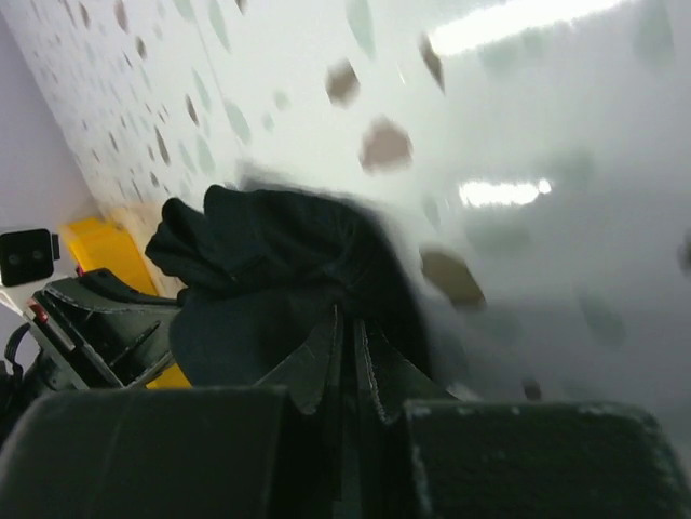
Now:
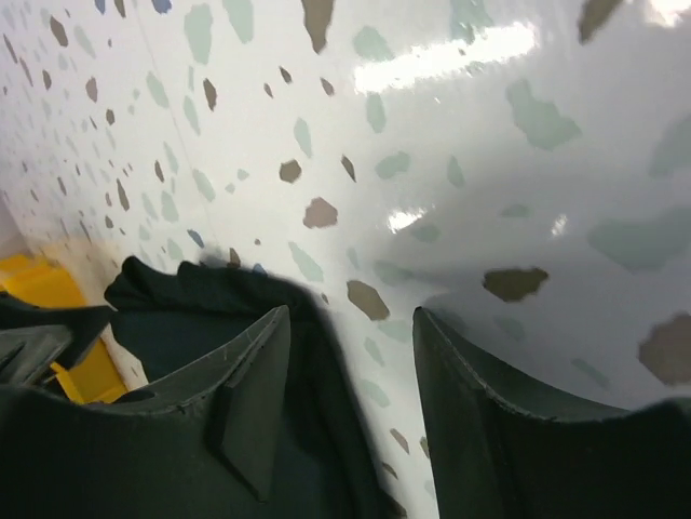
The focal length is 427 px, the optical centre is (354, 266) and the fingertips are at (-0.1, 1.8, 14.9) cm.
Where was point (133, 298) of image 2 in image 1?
[180, 255]
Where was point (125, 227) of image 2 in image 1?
[168, 184]
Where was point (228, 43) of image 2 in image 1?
out of view
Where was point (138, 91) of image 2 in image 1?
[163, 5]
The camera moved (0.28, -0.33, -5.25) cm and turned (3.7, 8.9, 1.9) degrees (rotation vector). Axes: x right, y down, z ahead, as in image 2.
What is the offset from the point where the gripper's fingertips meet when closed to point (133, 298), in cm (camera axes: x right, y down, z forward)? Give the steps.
In image 1: (180, 255)
Lens distortion: small
Corrected for the turn = (180, 255) rotated by (-3.7, -8.9, -1.9) degrees = (97, 290)
Disparity in x = 97 - 133 = -36 px
Pixels from centre = 97 - 354 = -257 px
Depth = (focal length * move right - pixels from centre * move ahead) / disparity = (427 * 0.28 - (-257) * (-5.25)) / (-36) = (119.56 - 1349.25) / (-36) = -1229.69 / (-36) = 34.2 cm
Right of the camera: about -17.9 cm
Down from the camera: about 2.6 cm
Offset = (right, down, depth) - fingertips = (-17.9, 2.6, 34.2) - (-0.1, 1.8, 14.9) = (-17.8, 0.8, 19.3) cm
Between the fingers? no
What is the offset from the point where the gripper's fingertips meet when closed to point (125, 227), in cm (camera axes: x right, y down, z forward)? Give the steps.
In image 1: (168, 184)
Lens distortion: small
Corrected for the turn = (168, 184) rotated by (-3.7, -8.9, -1.9) degrees = (83, 214)
Disparity in x = 83 - 125 = -42 px
Pixels from centre = 83 - 354 = -271 px
Depth = (focal length * move right - pixels from centre * move ahead) / disparity = (427 * 0.28 - (-271) * (-5.25)) / (-42) = (119.56 - 1422.75) / (-42) = -1303.19 / (-42) = 31.0 cm
Right of the camera: about -16.8 cm
Down from the camera: about -2.8 cm
Offset = (right, down, depth) - fingertips = (-16.8, -2.8, 31.0) - (-0.1, 1.8, 14.9) = (-16.7, -4.6, 16.1) cm
Between the fingers? no
